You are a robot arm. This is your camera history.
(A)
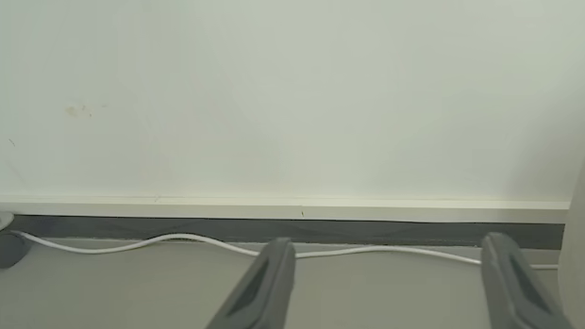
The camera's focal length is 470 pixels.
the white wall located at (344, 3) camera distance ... 47.5 centimeters
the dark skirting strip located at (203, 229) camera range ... 72.3 centimeters
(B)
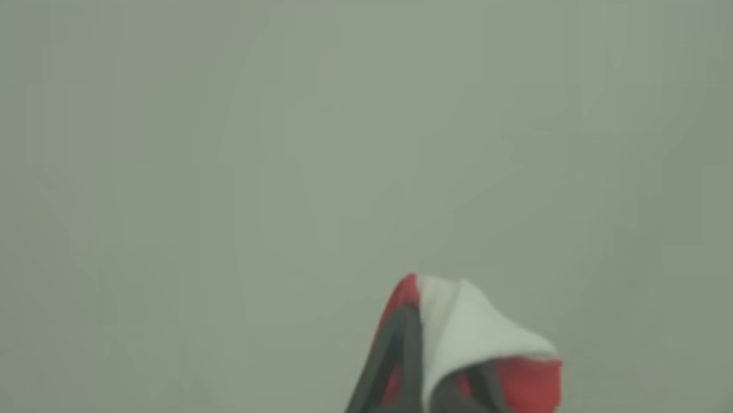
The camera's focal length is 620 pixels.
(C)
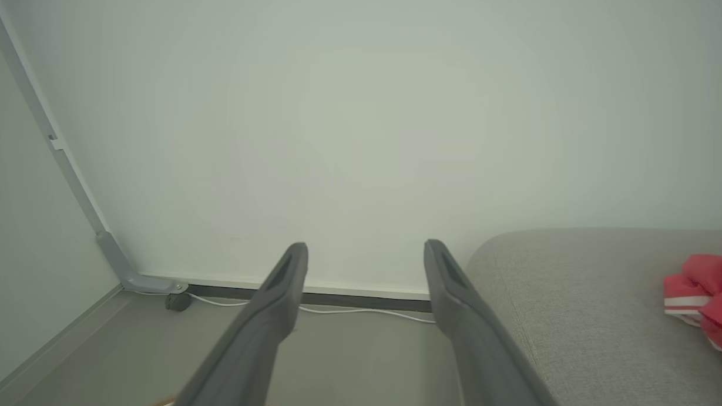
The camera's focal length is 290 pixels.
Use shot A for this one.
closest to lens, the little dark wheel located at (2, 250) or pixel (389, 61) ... Pixel (389, 61)
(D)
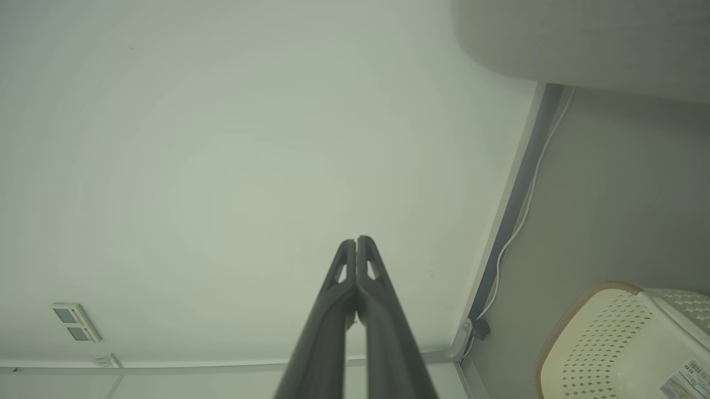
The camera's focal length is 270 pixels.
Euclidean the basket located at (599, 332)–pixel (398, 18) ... 66.0 centimeters
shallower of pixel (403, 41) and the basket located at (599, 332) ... The basket located at (599, 332)
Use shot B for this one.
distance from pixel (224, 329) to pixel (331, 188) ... 12.9 centimeters
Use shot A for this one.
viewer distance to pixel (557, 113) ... 47.1 centimeters
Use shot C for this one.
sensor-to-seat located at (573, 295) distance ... 32.3 centimeters
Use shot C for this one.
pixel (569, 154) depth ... 55.7 centimeters
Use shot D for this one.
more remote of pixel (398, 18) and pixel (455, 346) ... Pixel (455, 346)
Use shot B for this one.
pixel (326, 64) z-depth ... 40.1 centimeters
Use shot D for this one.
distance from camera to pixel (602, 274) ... 51.6 centimeters
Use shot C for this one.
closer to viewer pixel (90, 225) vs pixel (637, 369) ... Pixel (637, 369)
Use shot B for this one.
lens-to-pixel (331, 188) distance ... 44.1 centimeters
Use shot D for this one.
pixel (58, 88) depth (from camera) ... 53.2 centimeters
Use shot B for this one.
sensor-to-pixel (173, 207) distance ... 40.1 centimeters
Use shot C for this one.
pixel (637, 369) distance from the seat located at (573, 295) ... 10.0 centimeters
